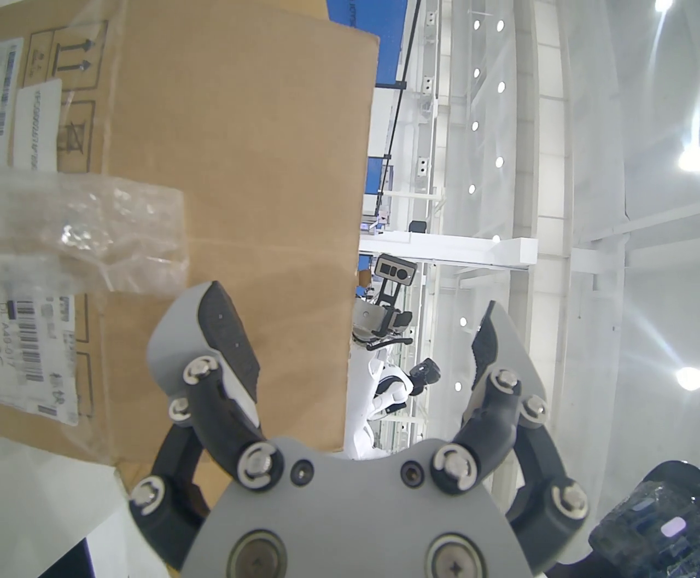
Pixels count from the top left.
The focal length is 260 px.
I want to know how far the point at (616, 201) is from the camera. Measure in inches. ~146 in
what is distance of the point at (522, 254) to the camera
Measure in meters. ~4.71 m
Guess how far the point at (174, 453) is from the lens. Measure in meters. ~0.07 m
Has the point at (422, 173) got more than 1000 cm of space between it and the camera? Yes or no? No
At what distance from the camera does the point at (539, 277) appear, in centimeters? ~465 cm
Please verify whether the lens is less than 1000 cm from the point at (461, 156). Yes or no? Yes
